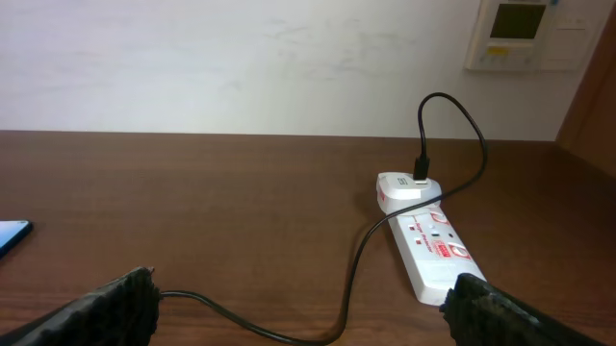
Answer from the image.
Operator: Which is nearest the camera out of pixel (364, 280) and pixel (326, 24)? Tell me briefly.
Robot: Pixel (364, 280), by the look of it.
Operator: How far is it from pixel (247, 234) over to pixel (364, 280) in inches? Tell me briefly.
Robot: ~5.6 inches
Operator: What's the 3D distance pixel (173, 240) to pixel (187, 207) in inches? Tell me briefly.
Robot: Close to 2.5 inches.
Operator: distance camera pixel (247, 234)
Report lengths in inches. Answer in a sentence.
Robot: The camera is 14.4 inches from pixel (247, 234).
Operator: Tell me the distance from the viewpoint to pixel (187, 207). Report lengths in inches. Answer in a sentence.
Robot: Pixel (187, 207) sits about 16.0 inches away.
Operator: Between pixel (173, 240) and pixel (295, 69), which is further from where the shot was taken? Tell me briefly.
Robot: pixel (295, 69)
